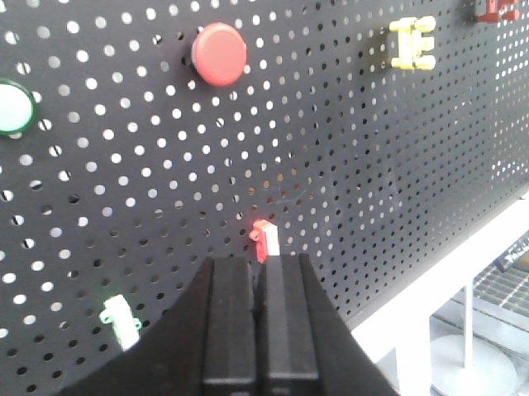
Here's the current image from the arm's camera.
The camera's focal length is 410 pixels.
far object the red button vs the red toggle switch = the red toggle switch
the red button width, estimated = 37 mm
